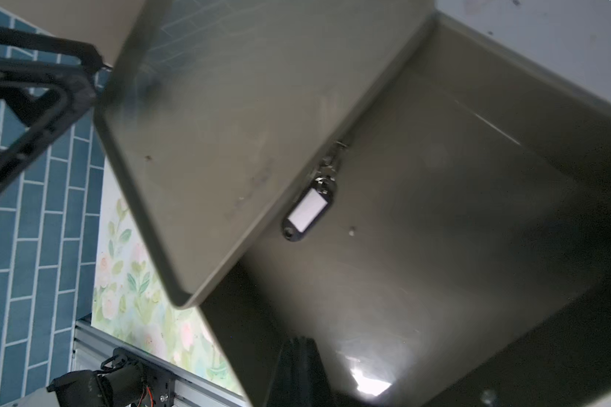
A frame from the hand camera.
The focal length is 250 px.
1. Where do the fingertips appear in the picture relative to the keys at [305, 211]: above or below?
below
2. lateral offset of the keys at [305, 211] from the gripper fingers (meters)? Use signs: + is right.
+0.008
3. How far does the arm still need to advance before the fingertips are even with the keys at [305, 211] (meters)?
0.095
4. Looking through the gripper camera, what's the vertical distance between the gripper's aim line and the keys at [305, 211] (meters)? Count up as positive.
+0.006
